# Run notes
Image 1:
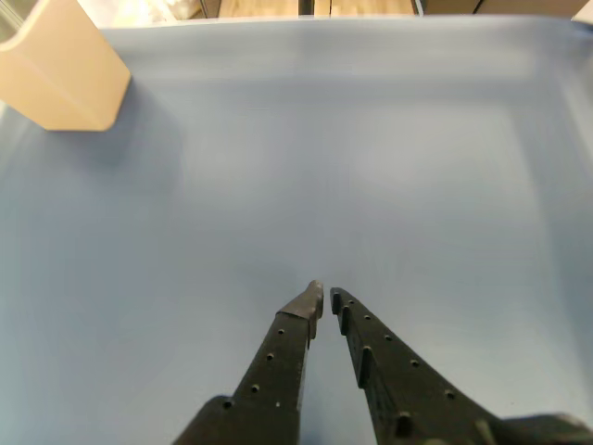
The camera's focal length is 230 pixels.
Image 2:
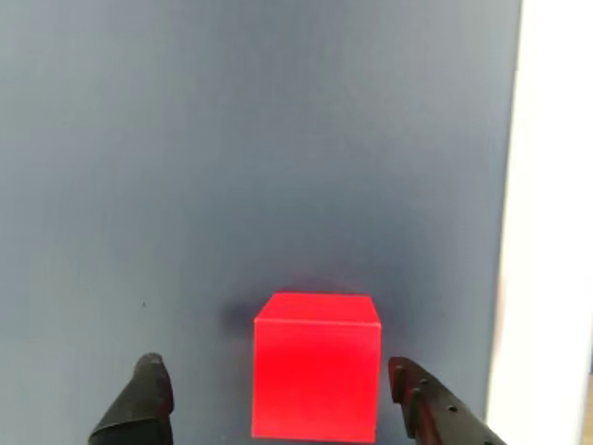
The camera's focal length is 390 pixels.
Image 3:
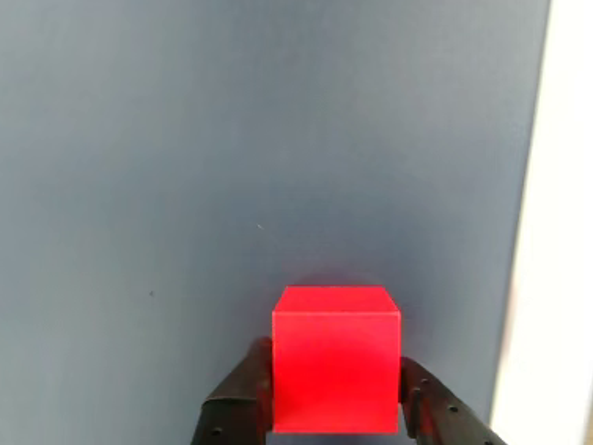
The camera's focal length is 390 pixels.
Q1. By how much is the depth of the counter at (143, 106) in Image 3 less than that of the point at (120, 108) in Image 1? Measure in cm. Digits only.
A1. 8.4

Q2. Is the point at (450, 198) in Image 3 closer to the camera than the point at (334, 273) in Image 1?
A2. Yep.

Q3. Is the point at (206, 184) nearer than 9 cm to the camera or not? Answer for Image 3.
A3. Nope.

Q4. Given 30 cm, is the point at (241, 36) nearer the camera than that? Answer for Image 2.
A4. Yep.

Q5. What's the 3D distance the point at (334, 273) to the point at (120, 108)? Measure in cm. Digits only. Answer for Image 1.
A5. 28.1

